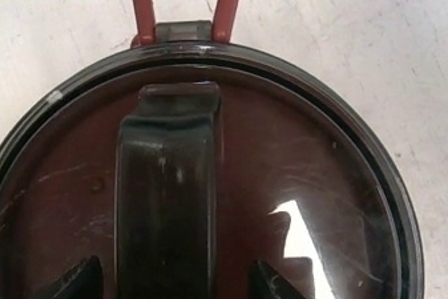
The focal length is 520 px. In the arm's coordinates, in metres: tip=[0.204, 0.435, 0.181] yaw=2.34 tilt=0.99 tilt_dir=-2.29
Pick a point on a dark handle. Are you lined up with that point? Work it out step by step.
Dark handle: at (166, 140)
Where the gripper would land, going straight down: (173, 271)
Error right in the picture: about 0.002 m
Error up in the picture: about 0.033 m
Picture right, in the arm's axes = (cos(yaw), sin(yaw)) = (cos(2.34), sin(2.34)) = (-0.696, 0.718)
Picture up, in the arm's axes = (-sin(yaw), cos(yaw)) = (-0.718, -0.696)
Move = error right * picture right + error up * picture up = 0.002 * (-0.696, 0.718) + 0.033 * (-0.718, -0.696) = (-0.025, -0.022) m
New position = tip + move = (0.204, 0.435) + (-0.025, -0.022) = (0.179, 0.413) m
Distance to move = sqrt((-0.025)^2 + (-0.022)^2) = 0.033 m
Lined up (within 0.02 m)? 0.033 >= 0.02, so no
